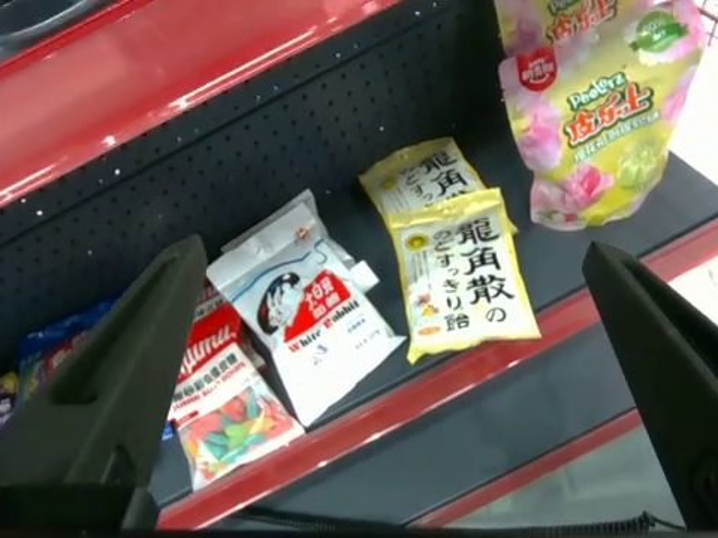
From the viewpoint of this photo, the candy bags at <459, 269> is 528 millimetres away.
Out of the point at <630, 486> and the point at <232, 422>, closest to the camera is the point at <232, 422>.
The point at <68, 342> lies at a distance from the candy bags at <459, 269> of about 492 millimetres.
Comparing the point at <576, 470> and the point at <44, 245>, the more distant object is the point at <576, 470>.
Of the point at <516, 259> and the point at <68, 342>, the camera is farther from the point at <68, 342>.
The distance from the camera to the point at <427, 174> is 620 millimetres.
